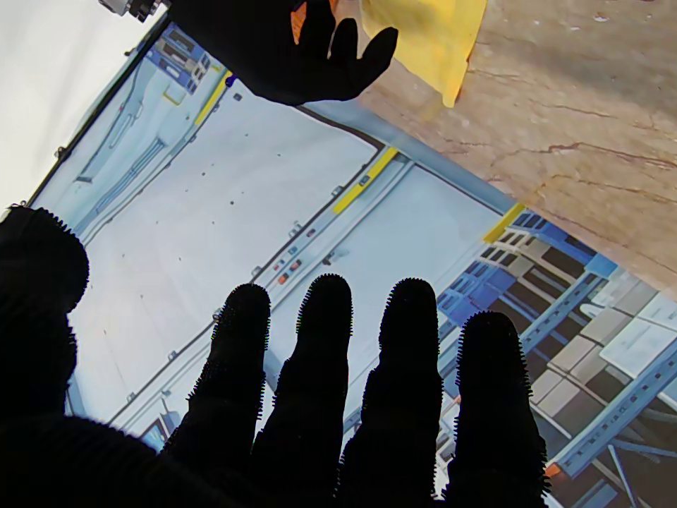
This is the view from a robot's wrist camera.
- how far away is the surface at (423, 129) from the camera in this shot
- The surface at (423, 129) sits about 0.576m away.
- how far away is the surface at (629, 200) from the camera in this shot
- The surface at (629, 200) sits about 0.352m away.
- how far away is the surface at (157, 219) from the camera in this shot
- The surface at (157, 219) sits about 0.824m away.
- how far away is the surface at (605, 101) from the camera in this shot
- The surface at (605, 101) sits about 0.286m away.
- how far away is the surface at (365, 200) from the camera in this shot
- The surface at (365, 200) sits about 0.627m away.
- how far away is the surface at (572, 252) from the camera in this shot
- The surface at (572, 252) sits about 0.489m away.
